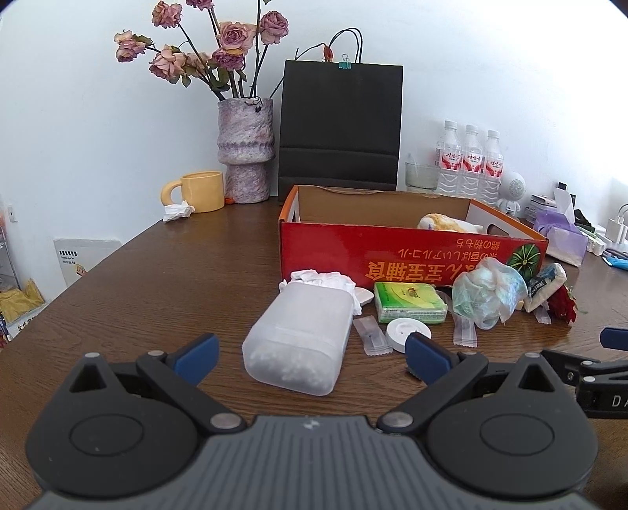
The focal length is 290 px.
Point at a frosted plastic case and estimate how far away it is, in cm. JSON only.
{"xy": [295, 346], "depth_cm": 17.9}
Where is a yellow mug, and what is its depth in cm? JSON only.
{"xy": [201, 188], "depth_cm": 56.9}
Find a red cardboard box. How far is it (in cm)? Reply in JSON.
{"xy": [363, 234], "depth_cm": 27.8}
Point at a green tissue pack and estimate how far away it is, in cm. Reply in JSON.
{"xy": [417, 301], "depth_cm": 26.3}
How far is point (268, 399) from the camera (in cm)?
18.6
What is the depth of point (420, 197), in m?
0.49
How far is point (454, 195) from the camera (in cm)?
66.5
